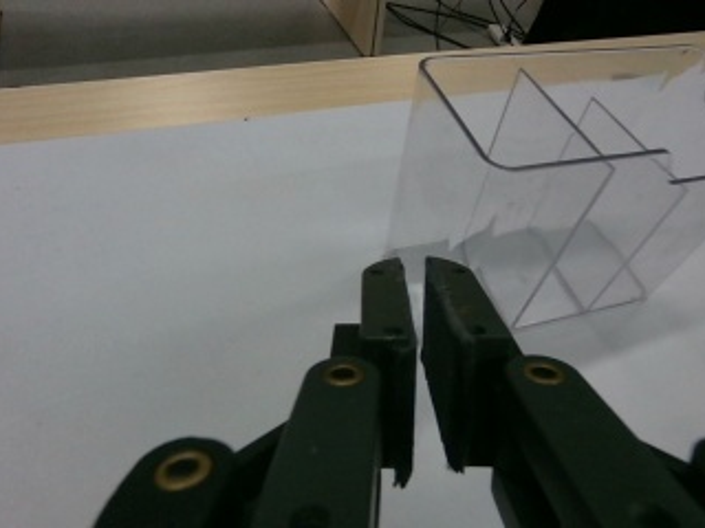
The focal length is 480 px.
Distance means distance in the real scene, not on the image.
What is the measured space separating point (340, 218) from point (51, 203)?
14.4cm

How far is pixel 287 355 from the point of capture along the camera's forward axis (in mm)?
199

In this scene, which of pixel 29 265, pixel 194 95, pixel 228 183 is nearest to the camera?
pixel 29 265

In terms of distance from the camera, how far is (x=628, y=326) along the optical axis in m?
0.22

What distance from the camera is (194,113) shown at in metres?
0.34

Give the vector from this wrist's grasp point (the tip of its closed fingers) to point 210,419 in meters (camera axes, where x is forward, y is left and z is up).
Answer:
(0.067, 0.067, -0.050)

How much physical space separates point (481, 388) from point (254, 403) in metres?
0.13

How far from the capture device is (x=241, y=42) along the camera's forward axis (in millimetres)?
1756

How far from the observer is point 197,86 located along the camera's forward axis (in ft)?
1.19

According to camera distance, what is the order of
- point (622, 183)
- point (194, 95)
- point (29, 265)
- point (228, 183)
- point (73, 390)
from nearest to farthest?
1. point (622, 183)
2. point (73, 390)
3. point (29, 265)
4. point (228, 183)
5. point (194, 95)

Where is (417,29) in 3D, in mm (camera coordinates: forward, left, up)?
(1910, -263, 946)

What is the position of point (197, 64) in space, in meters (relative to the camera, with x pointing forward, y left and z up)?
(1.633, 0.522, 0.673)

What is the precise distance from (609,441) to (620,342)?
0.19 metres

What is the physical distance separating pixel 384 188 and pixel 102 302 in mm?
153

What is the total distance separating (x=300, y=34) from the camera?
183.5 cm

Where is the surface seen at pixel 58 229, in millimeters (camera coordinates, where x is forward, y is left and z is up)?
(232, 139, 16)

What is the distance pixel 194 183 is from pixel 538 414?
238 mm

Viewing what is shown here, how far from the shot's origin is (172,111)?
1.121 ft

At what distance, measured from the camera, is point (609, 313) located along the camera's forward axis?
227 millimetres

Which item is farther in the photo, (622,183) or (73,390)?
(73,390)

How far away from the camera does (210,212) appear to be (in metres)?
0.25

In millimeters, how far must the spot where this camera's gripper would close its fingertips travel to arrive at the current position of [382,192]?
165

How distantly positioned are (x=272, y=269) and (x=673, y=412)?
0.614 feet

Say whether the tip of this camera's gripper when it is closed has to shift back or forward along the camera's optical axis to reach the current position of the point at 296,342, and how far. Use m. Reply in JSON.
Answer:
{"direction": "forward", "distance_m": 0.091}

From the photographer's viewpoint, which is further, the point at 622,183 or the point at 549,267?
the point at 549,267

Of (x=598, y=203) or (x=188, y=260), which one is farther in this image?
(x=188, y=260)

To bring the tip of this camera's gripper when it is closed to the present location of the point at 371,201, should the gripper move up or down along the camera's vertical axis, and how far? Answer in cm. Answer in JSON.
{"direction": "up", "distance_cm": 4.2}
